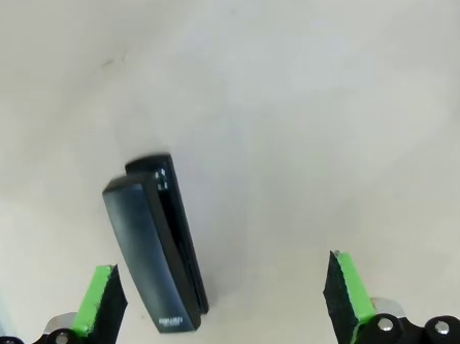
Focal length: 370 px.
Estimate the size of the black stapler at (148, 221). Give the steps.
True span ≈ 12.1 cm
Endpoints: (133, 160), (176, 332)
Span in the image = √((176 - 133)² + (332 - 160)²) = 177 px
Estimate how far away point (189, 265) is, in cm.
25.2
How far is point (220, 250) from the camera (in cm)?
25.4
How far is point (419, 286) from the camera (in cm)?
22.8
